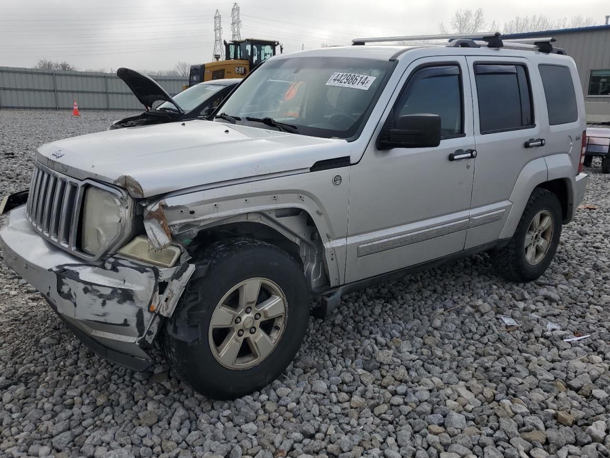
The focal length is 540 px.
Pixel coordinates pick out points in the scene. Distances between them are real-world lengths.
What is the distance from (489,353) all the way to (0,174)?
26.9 feet

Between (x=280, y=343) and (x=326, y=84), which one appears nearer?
(x=280, y=343)

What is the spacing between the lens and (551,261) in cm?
557

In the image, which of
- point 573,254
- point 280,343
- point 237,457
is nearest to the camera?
point 237,457

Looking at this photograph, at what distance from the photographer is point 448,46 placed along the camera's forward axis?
425 centimetres

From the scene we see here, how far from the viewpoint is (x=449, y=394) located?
327 centimetres

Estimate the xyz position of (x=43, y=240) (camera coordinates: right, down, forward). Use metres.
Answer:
(-1.51, 0.07, 3.17)

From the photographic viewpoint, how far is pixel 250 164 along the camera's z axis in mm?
2916

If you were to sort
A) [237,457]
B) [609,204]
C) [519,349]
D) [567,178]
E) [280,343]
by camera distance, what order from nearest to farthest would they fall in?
[237,457] → [280,343] → [519,349] → [567,178] → [609,204]

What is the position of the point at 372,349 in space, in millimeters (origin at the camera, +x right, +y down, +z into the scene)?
(468, 837, 3776)

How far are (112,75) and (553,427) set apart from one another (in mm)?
34157

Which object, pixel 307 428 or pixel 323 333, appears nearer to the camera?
pixel 307 428

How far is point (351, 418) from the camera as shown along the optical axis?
3.02 metres

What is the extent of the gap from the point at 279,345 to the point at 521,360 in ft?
5.58

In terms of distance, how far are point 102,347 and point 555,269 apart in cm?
439

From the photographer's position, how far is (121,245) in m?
2.76

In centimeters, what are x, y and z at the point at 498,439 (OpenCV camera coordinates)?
(102, 111, 286)

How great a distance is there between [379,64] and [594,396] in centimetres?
253

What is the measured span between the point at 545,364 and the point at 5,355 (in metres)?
3.57

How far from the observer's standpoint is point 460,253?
14.1 ft

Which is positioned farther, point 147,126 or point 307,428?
point 147,126

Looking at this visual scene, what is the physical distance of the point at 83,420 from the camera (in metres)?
2.98

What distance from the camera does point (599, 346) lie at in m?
3.88
